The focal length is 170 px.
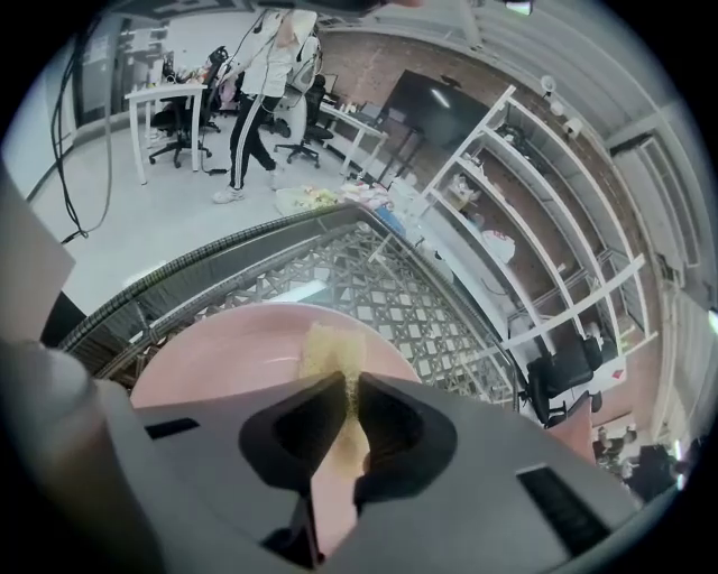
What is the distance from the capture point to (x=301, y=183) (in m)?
1.546

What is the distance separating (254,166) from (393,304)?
6.739 ft

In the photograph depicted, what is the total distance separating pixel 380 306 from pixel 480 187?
2.037 m

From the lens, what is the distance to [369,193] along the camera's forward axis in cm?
99.9

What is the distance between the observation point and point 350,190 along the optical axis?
3.437 feet

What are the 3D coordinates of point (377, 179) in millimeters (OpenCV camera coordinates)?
(339, -1672, 2308)

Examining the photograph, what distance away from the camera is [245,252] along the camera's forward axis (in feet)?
0.622

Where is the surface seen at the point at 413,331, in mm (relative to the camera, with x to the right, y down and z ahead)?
(92, 67, 255)

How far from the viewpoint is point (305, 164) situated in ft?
6.002

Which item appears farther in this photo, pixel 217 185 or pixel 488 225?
pixel 488 225

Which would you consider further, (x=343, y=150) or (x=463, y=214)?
(x=343, y=150)

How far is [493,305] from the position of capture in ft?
6.034

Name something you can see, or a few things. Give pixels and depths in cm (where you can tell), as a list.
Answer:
- pink plate (213, 359): 10.5 cm
- yellow sponge (332, 350)
- mesh table (381, 280)

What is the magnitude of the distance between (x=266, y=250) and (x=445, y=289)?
35.3cm

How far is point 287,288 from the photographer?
0.640ft

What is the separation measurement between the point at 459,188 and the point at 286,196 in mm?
1542

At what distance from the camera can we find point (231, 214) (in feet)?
3.248

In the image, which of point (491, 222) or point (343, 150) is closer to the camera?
point (491, 222)
